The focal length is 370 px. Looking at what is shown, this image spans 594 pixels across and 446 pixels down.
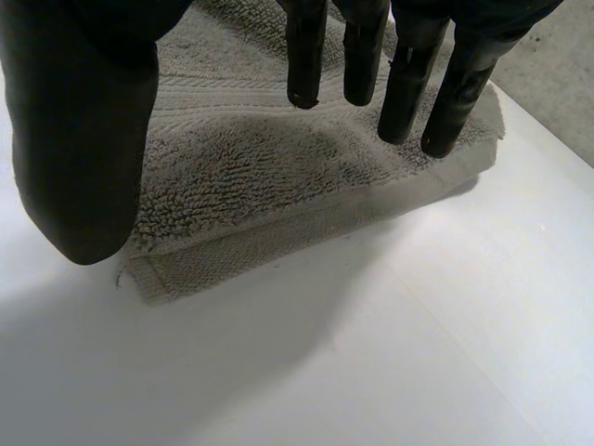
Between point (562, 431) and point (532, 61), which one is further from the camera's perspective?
point (532, 61)

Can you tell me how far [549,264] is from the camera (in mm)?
241

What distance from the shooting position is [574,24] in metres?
0.502

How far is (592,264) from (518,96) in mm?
388

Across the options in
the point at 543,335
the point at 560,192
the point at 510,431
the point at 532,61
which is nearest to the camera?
the point at 510,431

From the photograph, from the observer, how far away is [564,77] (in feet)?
1.722

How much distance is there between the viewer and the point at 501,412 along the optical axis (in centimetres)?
14.3

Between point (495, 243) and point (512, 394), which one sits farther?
point (495, 243)

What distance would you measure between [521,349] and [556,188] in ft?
0.859

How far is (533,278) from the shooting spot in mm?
218

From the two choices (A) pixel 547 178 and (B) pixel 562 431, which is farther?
(A) pixel 547 178

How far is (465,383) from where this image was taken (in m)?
0.144

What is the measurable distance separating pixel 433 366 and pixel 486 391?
0.085 feet

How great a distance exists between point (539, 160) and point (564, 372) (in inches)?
11.89

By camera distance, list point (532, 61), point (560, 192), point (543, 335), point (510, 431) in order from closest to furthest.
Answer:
1. point (510, 431)
2. point (543, 335)
3. point (560, 192)
4. point (532, 61)

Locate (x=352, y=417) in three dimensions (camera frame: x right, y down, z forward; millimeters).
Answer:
(19, 63, 117)

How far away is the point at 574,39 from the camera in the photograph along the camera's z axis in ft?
1.661

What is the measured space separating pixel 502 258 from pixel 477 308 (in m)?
0.054

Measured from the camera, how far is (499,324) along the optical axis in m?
0.176

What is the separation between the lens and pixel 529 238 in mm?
249

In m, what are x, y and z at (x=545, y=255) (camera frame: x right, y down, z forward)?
(0.170, 0.024, 0.244)

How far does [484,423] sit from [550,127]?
0.569 metres

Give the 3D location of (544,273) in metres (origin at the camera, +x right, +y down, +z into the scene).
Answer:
(0.158, 0.034, 0.228)
